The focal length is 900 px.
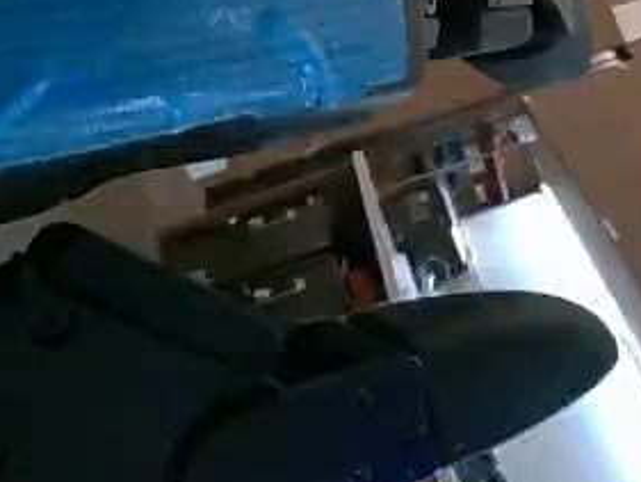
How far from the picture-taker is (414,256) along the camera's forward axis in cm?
331.9

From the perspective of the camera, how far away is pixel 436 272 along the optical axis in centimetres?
326.1

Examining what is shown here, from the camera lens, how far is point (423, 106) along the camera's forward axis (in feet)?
11.46

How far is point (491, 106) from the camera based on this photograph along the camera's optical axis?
3427 mm

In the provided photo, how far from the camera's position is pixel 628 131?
3103 mm

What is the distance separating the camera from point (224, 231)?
3516 millimetres

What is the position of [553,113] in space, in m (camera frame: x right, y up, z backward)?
(0.879, 0.483, -3.327)

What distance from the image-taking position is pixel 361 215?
3370mm

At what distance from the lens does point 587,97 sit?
10.940 ft

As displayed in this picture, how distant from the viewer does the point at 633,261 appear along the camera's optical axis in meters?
2.62
